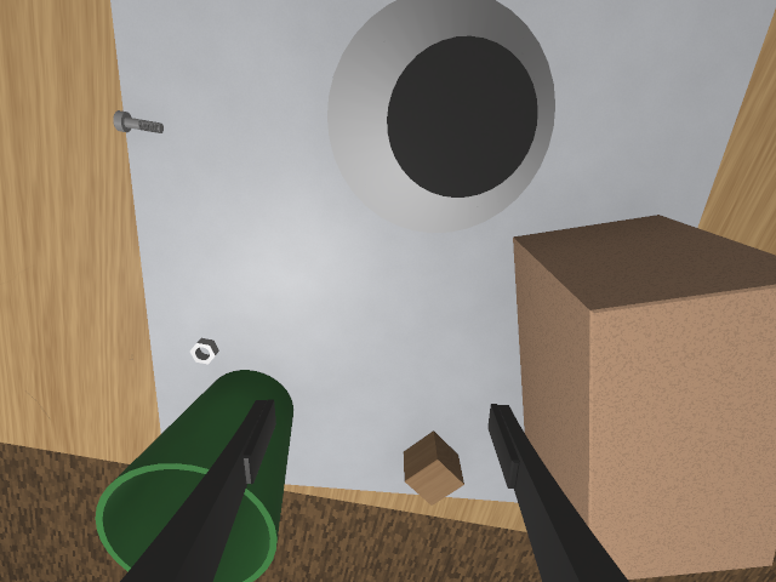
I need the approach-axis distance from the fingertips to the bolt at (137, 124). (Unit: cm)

10.7 centimetres from the fingertips.

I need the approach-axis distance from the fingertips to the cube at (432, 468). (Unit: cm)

9.0 centimetres from the fingertips.

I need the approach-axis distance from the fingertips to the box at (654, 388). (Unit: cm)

1.5 centimetres from the fingertips.

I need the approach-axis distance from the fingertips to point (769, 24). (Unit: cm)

11.2 centimetres from the fingertips.

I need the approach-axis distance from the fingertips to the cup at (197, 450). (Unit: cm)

3.5 centimetres from the fingertips.

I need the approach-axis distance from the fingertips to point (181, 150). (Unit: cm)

11.5 centimetres from the fingertips.

